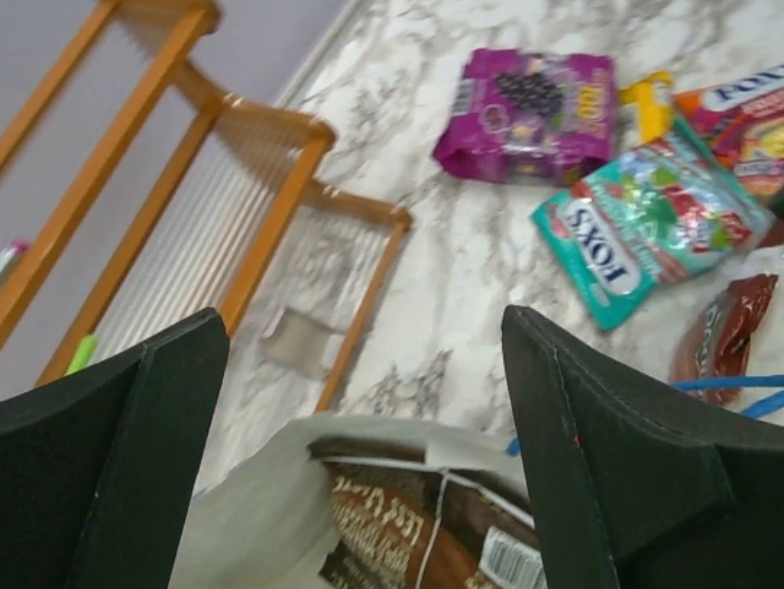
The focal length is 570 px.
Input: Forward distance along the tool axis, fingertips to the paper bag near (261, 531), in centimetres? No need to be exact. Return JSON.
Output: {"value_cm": 1}
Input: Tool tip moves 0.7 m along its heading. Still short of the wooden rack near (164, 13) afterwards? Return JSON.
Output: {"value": false}
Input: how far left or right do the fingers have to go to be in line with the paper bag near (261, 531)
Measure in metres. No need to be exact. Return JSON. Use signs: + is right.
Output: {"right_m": -0.07}
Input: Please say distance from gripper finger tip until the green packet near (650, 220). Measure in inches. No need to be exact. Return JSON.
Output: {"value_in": 17}
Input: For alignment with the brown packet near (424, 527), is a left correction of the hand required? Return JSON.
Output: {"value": false}
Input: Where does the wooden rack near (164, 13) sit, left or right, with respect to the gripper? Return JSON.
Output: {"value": "left"}
